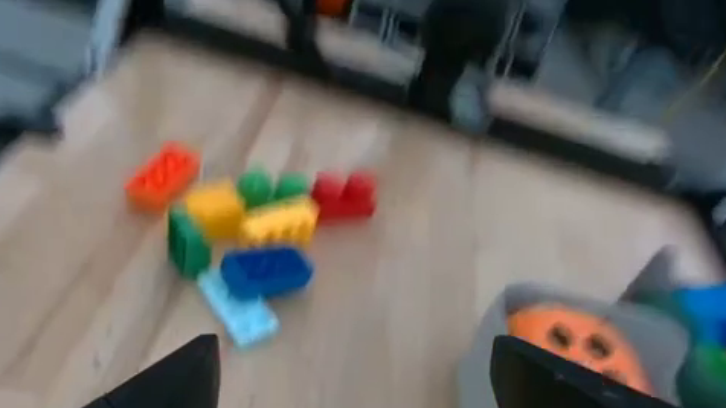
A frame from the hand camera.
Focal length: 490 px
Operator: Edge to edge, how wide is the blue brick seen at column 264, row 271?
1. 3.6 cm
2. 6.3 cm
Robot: 1
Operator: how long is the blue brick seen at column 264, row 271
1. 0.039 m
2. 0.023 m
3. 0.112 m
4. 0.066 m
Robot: 4
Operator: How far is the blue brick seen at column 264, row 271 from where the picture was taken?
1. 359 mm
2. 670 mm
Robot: 1
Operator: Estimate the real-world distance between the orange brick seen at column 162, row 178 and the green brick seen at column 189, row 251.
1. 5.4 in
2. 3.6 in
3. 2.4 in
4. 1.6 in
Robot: 2
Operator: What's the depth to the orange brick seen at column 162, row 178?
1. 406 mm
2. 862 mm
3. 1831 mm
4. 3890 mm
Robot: 1
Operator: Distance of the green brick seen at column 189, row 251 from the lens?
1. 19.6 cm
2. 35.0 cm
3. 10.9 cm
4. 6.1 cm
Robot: 2
